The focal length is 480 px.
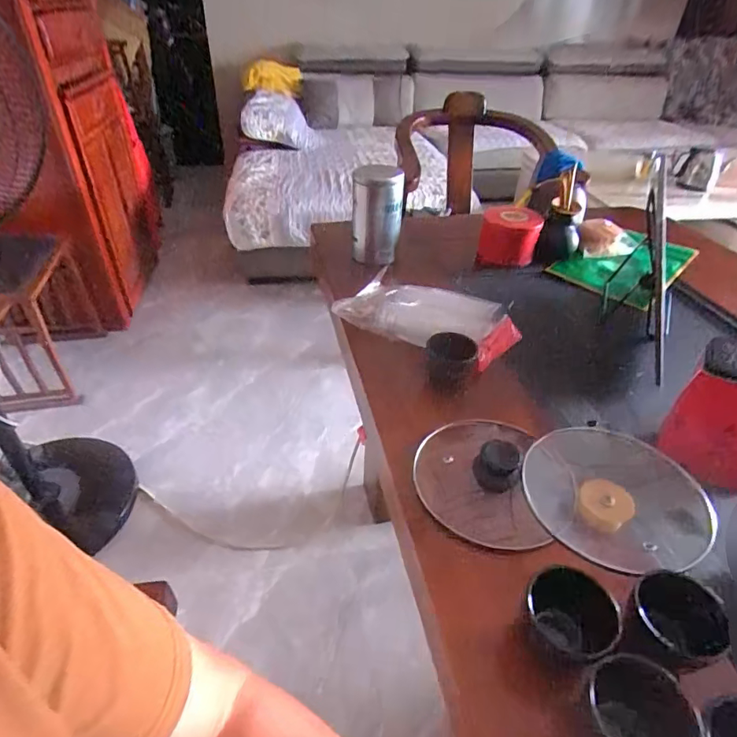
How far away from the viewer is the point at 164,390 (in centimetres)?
176.9

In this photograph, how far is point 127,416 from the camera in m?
1.616

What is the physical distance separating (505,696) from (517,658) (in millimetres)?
28

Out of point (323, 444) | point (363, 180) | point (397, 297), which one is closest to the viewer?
point (397, 297)

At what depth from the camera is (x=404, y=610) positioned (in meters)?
1.040

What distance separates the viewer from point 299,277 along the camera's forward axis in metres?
2.113

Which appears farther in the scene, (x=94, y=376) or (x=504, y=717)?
(x=94, y=376)

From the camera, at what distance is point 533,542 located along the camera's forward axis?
42.0 centimetres

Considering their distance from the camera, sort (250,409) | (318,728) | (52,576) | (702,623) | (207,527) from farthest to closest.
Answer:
(250,409) > (207,527) > (702,623) > (318,728) > (52,576)

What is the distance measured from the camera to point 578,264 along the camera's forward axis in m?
0.926

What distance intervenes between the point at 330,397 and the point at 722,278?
113.0cm

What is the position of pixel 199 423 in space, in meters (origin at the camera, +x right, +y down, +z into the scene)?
(-0.541, 0.175, 1.537)

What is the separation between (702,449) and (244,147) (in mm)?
2670

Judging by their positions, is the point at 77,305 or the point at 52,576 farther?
the point at 77,305

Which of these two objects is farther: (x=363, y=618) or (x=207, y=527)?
(x=207, y=527)

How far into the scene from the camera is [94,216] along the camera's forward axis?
1.897 metres

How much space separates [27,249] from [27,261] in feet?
0.130

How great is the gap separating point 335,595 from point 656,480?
817 millimetres

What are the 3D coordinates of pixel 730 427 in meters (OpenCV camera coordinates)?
(0.360, 0.059, 0.477)

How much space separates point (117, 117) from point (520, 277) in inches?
81.64

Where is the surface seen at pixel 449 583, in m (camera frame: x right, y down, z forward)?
(0.071, 0.188, 0.418)

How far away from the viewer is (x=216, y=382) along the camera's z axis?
5.885 feet

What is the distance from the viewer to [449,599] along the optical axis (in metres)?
0.412
